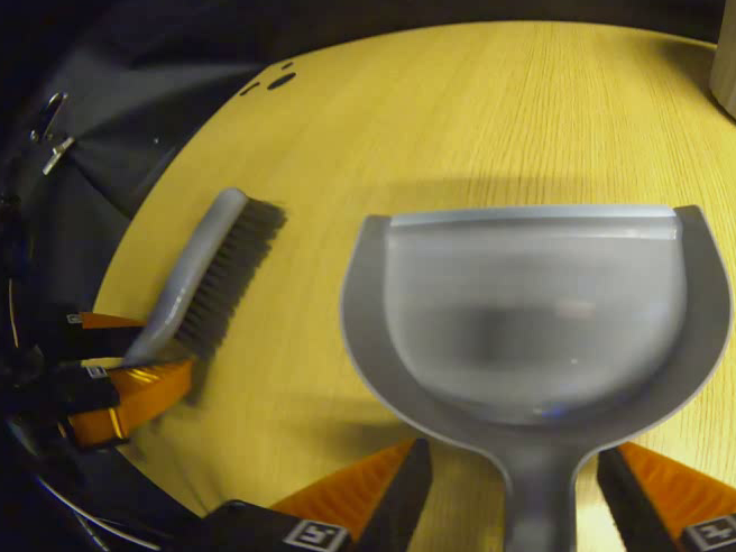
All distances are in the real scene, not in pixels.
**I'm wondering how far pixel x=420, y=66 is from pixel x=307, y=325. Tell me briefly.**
About 14.7 inches, straight-line.

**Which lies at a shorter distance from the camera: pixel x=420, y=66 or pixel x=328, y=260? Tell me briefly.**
Pixel x=328, y=260 is closer to the camera.

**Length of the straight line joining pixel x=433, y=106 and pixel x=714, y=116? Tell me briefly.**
Best guess: 11.2 inches.

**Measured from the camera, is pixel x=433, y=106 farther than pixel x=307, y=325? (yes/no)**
Yes

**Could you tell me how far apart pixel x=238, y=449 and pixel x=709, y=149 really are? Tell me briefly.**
Straight line: 18.5 inches.

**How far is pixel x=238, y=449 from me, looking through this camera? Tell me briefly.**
I'd say 9.3 inches.

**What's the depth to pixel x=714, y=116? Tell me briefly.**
Approximately 7.5 inches.

